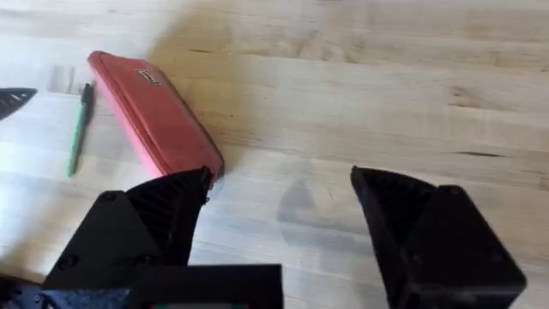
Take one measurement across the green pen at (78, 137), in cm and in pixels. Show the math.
Physical size ≈ 14.9 cm
Endpoints: (71, 177), (89, 84)
Apparent size = √((89 − 71)² + (177 − 84)²) = 95 px
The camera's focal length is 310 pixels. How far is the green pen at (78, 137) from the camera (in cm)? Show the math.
Depth = focal length × physical size / apparent size = 310 × 14.9 / 95 = 48.6 cm
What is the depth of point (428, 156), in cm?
40.2
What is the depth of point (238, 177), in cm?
43.8
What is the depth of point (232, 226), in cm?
43.0
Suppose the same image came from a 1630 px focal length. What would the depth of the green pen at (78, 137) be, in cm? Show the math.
Depth = focal length × physical size / apparent size = 1630 × 14.9 / 95 = 255.7 cm
